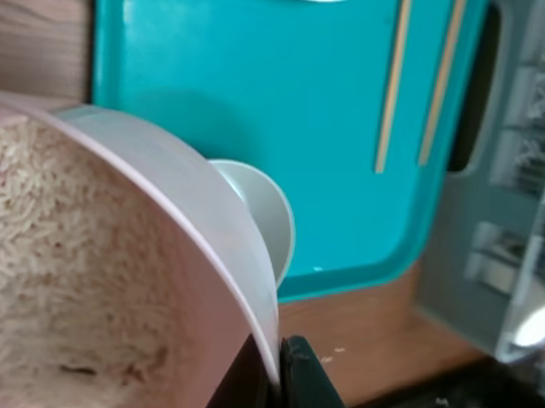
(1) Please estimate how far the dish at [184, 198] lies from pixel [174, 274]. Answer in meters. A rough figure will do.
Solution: That's roughly 0.05 meters.
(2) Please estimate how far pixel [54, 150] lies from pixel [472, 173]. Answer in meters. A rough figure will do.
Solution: That's roughly 0.37 meters.
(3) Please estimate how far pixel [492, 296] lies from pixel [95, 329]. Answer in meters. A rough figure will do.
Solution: That's roughly 0.37 meters.
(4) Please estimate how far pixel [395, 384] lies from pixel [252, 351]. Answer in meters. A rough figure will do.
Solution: That's roughly 0.49 meters.
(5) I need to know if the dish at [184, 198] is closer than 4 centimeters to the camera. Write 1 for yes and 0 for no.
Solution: 0
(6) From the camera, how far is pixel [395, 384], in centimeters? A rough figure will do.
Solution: About 51 centimeters.
